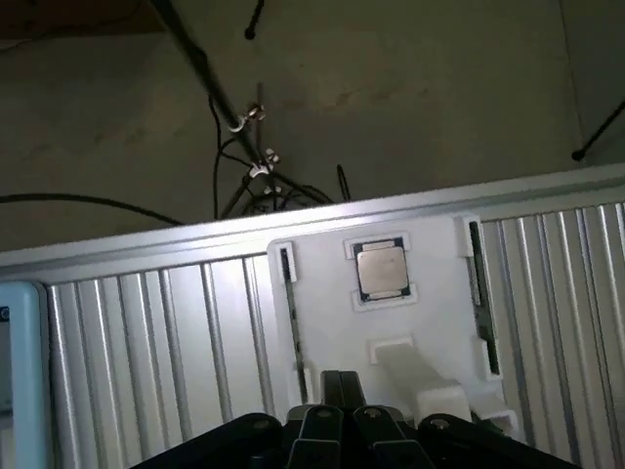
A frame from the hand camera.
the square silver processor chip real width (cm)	4.4
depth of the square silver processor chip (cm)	34.0
